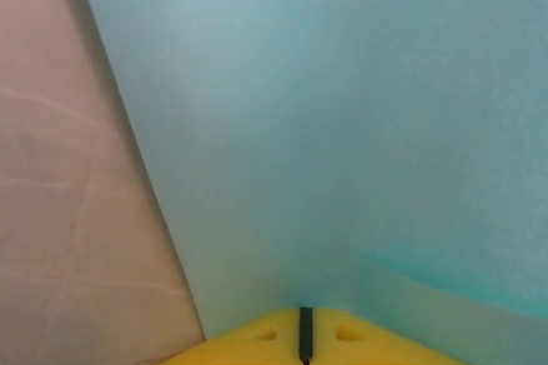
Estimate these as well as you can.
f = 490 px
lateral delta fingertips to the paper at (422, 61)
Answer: It comes to 1.6cm right.
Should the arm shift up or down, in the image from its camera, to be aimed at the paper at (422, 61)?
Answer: Shift up.
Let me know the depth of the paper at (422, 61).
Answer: About 7.0cm.
